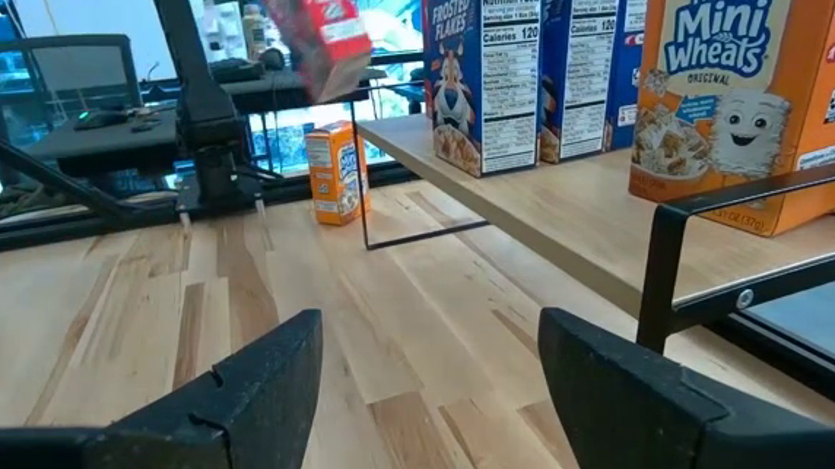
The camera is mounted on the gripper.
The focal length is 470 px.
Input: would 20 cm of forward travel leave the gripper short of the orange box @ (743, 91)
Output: No
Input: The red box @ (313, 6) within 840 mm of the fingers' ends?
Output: Yes
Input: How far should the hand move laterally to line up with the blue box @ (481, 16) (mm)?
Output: right: 37
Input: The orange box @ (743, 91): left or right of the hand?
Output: right
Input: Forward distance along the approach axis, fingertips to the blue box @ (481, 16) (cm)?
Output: 18
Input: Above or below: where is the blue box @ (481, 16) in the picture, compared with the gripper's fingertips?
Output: Above
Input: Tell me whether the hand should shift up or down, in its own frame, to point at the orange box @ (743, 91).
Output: up
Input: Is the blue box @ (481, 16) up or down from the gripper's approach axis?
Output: up
